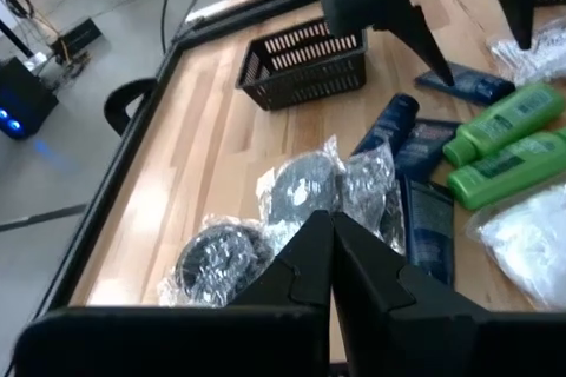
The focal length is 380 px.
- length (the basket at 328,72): 17 centimetres
